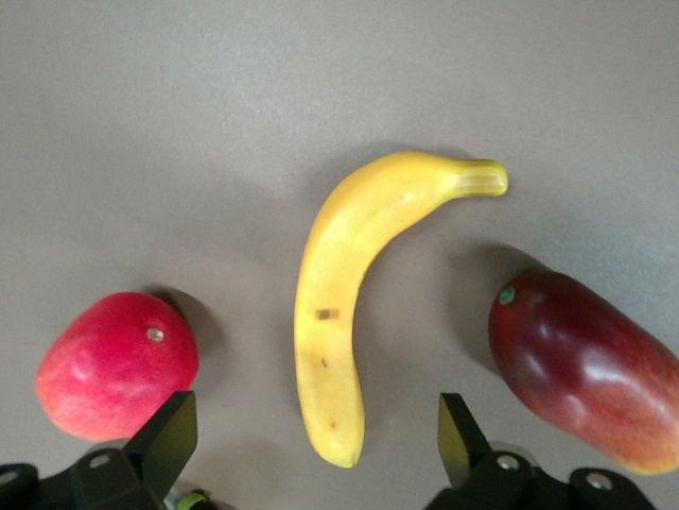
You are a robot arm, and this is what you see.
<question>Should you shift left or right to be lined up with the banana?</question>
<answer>For the banana, it's right.</answer>
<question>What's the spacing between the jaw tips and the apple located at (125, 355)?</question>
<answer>Estimated at 4 inches.</answer>
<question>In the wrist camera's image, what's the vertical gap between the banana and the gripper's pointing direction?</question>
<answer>Roughly 4 inches up.</answer>
